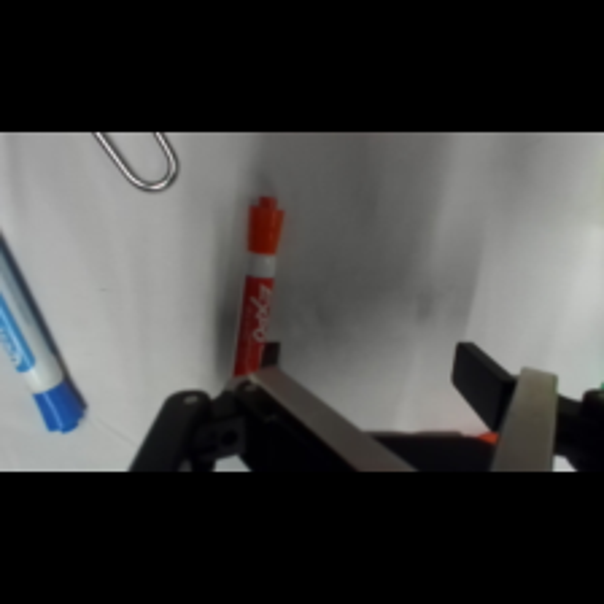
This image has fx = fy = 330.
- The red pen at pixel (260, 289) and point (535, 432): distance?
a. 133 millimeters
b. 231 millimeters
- a.
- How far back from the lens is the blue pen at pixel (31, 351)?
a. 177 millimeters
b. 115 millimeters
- a.
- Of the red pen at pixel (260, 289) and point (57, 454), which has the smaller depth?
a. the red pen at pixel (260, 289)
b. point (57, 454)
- a.
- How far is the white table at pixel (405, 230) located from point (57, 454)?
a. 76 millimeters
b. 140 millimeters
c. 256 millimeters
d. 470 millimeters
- c.
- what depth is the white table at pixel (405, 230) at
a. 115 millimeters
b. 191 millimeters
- b.
